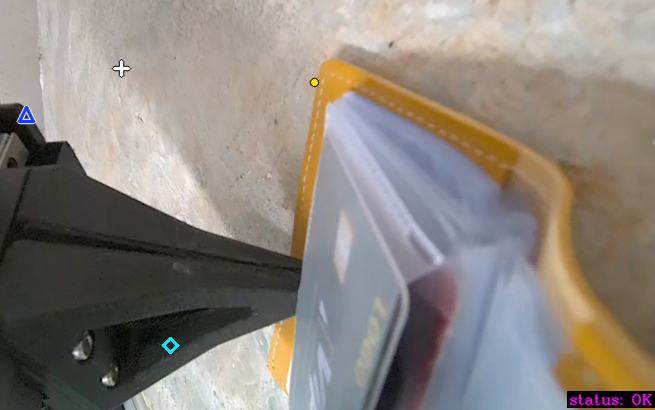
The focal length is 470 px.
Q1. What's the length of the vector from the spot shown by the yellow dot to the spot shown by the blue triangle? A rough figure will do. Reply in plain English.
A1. 4 inches

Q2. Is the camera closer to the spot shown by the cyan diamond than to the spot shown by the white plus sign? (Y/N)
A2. Y.

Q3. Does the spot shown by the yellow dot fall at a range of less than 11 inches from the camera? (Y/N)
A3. Y.

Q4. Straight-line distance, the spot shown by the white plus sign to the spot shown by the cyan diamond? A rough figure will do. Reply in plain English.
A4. It comes to 8 inches.

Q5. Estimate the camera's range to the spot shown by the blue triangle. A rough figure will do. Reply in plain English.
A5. Close to 6 inches.

